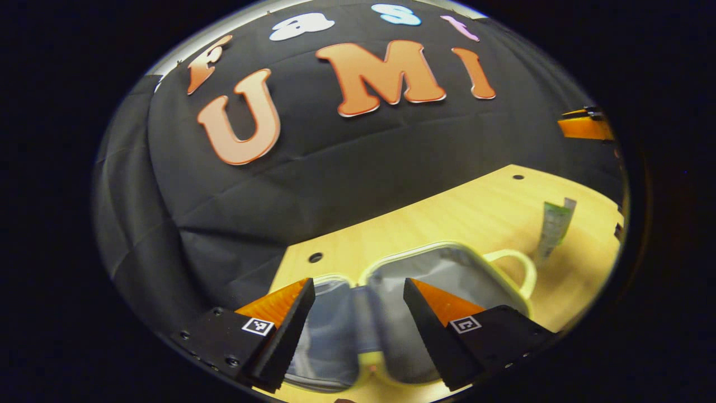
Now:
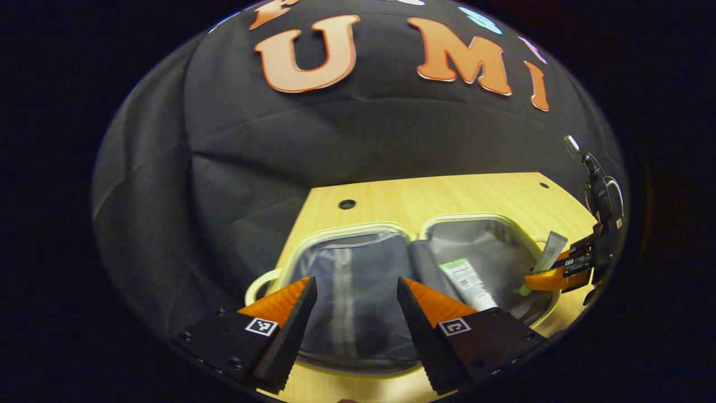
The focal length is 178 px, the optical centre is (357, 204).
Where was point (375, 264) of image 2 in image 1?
[327, 312]
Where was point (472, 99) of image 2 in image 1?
[406, 120]
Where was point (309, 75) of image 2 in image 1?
[248, 145]
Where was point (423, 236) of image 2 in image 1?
[363, 282]
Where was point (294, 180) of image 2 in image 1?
[271, 242]
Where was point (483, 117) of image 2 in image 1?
[425, 135]
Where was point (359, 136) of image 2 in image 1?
[309, 192]
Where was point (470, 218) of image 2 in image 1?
[417, 253]
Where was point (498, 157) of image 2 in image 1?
[459, 167]
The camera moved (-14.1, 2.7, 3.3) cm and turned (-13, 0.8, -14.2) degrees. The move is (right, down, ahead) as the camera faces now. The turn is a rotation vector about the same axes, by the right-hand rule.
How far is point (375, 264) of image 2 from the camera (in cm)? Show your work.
In image 1: (327, 312)
Lens distortion: too large to triangulate
Depth ≈ 29.5 cm
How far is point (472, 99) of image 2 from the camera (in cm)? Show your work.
In image 1: (406, 120)
Lens distortion: too large to triangulate
Depth ≈ 39.6 cm
